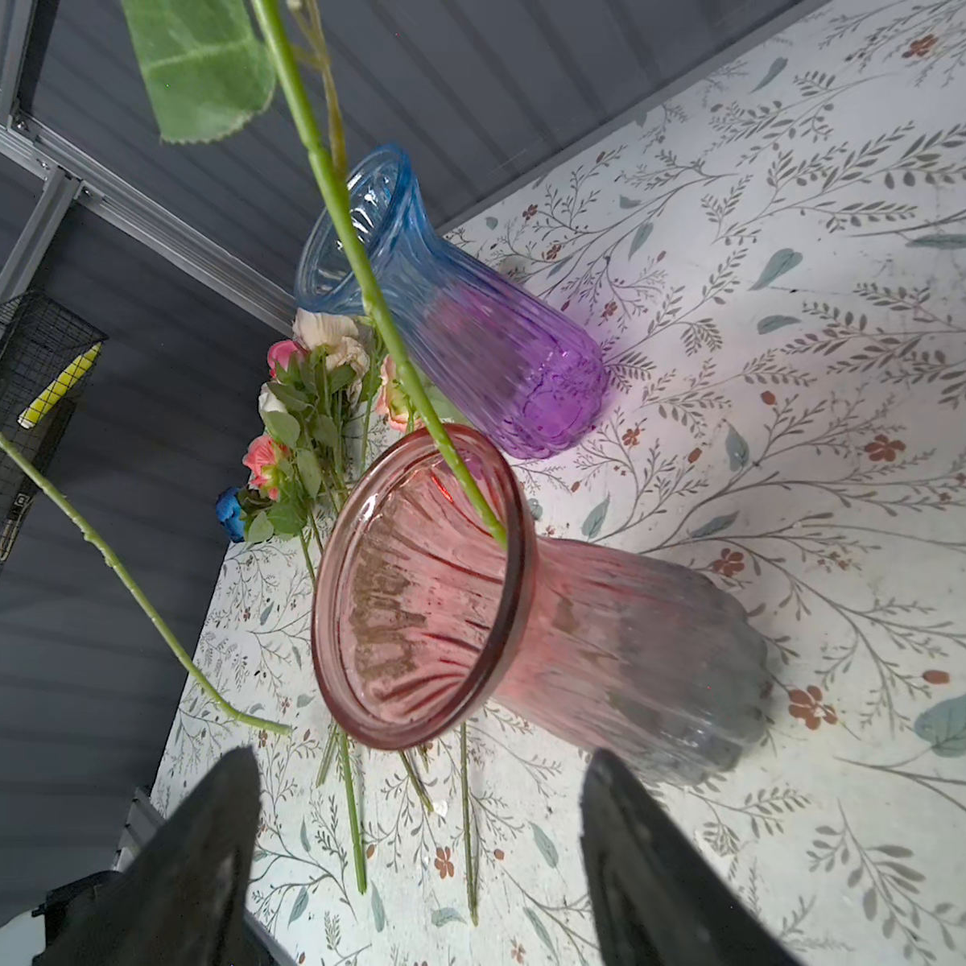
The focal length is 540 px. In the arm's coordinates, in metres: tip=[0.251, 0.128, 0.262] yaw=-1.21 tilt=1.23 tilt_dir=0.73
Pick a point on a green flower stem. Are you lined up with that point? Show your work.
Green flower stem: pixel (456, 460)
Spot straight below the gripper: (810, 832)
Gap right in the picture: about -0.016 m
Gap up in the picture: about 0.090 m
Picture right, in the arm's axes = (cos(yaw), sin(yaw)) = (cos(-1.21), sin(-1.21)) = (0.353, -0.936)
Picture up, in the arm's axes = (-sin(yaw), cos(yaw)) = (0.936, 0.353)
Move = gap right * picture right + gap up * picture up = -0.016 * (0.353, -0.936) + 0.090 * (0.936, 0.353) = (0.079, 0.047) m
Target = tip + move = (0.251, 0.128) + (0.079, 0.047) = (0.330, 0.175) m
Length of the move = sqrt(0.079^2 + 0.047^2) = 0.092 m
Lined up (within 0.02 m)? 0.092 >= 0.02, so no
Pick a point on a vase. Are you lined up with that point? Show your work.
Vase: pixel (600, 638)
Spot straight below the gripper: (810, 832)
Gap right in the picture: about -0.014 m
Gap up in the picture: about 0.052 m
Picture right, in the arm's axes = (cos(yaw), sin(yaw)) = (cos(-1.21), sin(-1.21)) = (0.353, -0.936)
Picture up, in the arm's axes = (-sin(yaw), cos(yaw)) = (0.936, 0.353)
Move = gap right * picture right + gap up * picture up = -0.014 * (0.353, -0.936) + 0.052 * (0.936, 0.353) = (0.044, 0.031) m
Target = tip + move = (0.251, 0.128) + (0.044, 0.031) = (0.295, 0.159) m
Length of the move = sqrt(0.044^2 + 0.031^2) = 0.054 m
Lined up (within 0.02 m)? 0.054 >= 0.02, so no
